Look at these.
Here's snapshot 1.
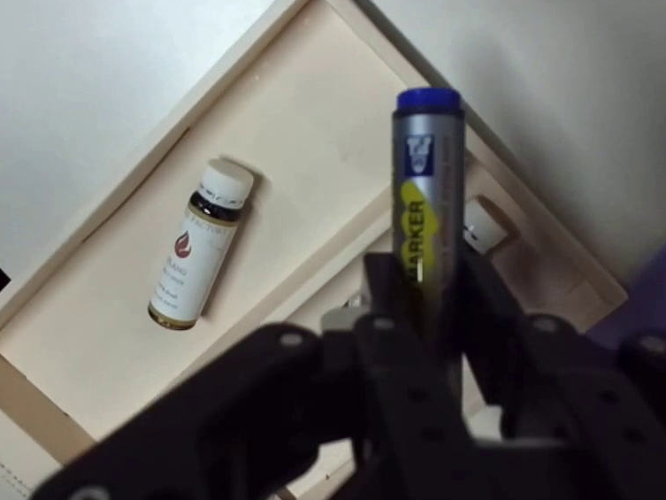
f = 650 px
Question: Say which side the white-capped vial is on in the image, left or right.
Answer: Left.

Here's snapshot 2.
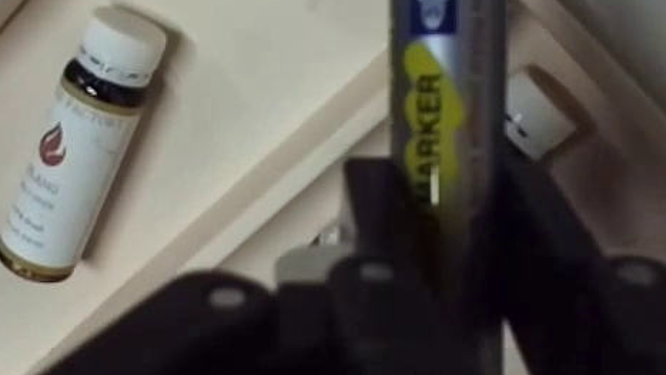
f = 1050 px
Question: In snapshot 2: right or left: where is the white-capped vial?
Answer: Left.

